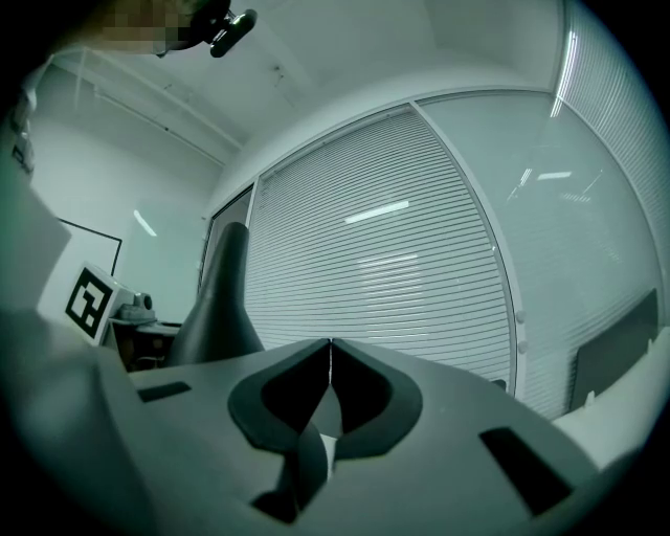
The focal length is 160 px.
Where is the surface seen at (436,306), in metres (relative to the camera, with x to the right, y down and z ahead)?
(0.321, 0.130, 0.444)

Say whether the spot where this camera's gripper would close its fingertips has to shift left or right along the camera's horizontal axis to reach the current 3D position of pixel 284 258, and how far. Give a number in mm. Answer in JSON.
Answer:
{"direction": "left", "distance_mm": 254}

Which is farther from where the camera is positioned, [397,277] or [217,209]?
[217,209]

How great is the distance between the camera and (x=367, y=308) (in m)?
0.544

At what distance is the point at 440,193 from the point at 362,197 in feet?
1.047

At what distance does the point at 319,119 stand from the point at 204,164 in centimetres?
186.1

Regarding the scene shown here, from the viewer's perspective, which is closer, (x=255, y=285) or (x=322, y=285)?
(x=322, y=285)

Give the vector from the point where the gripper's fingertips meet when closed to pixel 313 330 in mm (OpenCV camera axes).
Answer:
(-81, 215, 513)

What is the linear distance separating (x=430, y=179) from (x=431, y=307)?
49.5 centimetres

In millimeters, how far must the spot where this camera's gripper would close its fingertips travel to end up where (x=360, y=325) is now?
474

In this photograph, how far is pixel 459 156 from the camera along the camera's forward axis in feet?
1.524

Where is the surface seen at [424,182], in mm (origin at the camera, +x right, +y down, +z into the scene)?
(360, -333, 545)

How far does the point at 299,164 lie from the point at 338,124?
1.238 feet

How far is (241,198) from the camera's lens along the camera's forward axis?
4.204 ft

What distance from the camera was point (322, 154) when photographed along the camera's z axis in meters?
0.868

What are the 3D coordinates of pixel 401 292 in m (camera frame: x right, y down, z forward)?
(0.224, 0.092, 0.504)

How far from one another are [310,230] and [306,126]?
3.235ft

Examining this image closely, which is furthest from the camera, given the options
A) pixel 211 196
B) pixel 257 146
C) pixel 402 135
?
pixel 211 196

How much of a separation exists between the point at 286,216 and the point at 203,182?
1.852 m

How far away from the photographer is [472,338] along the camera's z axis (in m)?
0.365

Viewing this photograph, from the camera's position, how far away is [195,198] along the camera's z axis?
1.503m

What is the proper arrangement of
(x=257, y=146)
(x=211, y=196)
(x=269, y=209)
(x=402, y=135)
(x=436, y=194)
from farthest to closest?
(x=211, y=196) > (x=257, y=146) > (x=269, y=209) > (x=402, y=135) > (x=436, y=194)

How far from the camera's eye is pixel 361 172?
697 millimetres

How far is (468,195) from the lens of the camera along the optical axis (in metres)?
0.456

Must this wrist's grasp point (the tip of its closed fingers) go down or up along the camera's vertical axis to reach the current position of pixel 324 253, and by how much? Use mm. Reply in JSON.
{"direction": "up", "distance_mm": 103}

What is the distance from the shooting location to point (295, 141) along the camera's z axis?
997 mm

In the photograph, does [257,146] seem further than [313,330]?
Yes
